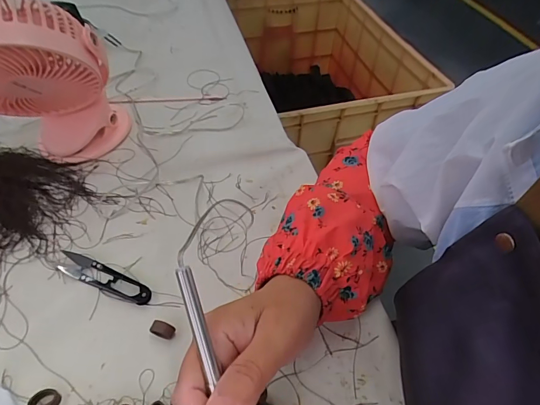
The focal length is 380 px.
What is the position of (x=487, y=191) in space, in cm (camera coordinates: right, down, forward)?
(13.8, -0.7, 24.1)

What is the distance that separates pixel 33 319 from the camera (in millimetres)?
334

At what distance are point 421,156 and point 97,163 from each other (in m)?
0.351

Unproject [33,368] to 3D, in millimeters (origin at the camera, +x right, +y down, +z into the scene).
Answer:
(-193, 135, 310)

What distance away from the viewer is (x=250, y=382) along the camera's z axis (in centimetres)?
19.7

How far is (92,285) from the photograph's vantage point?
0.355m

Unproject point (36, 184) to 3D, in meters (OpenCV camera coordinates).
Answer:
(-0.254, -0.019, 0.414)

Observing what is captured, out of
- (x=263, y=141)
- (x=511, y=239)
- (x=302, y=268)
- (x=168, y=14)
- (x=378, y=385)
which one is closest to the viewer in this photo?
(x=511, y=239)

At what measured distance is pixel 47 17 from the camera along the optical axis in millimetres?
335

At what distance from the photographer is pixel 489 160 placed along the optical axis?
0.783ft

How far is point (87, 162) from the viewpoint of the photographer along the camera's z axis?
441mm

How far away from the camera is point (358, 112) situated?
107.5cm

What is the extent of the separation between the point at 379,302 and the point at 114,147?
353 mm

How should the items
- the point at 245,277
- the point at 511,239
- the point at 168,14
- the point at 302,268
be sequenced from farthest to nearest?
1. the point at 168,14
2. the point at 245,277
3. the point at 302,268
4. the point at 511,239

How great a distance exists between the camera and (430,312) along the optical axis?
262mm

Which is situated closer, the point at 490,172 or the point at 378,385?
the point at 490,172

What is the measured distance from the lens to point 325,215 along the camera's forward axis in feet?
1.009

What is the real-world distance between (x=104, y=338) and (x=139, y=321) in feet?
0.102

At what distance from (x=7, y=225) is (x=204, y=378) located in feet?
0.998

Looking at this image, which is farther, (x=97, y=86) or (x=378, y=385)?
(x=97, y=86)

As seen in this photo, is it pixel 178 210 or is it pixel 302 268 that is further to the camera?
pixel 178 210

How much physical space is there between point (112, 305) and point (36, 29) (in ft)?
0.809

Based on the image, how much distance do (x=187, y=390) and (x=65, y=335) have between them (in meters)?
0.187
